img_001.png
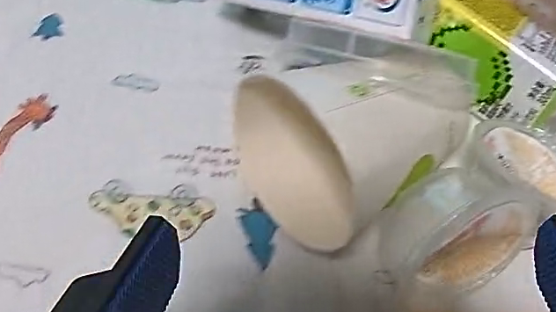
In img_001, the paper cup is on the right.
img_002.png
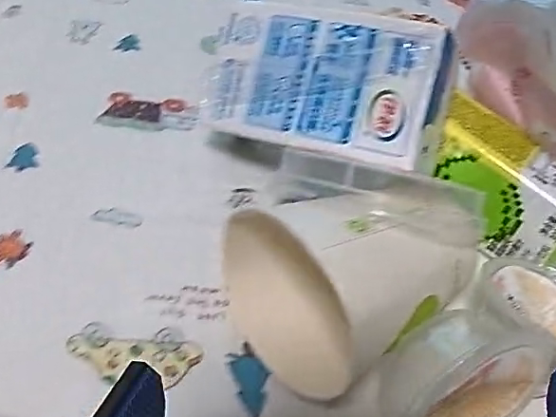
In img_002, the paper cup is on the right.
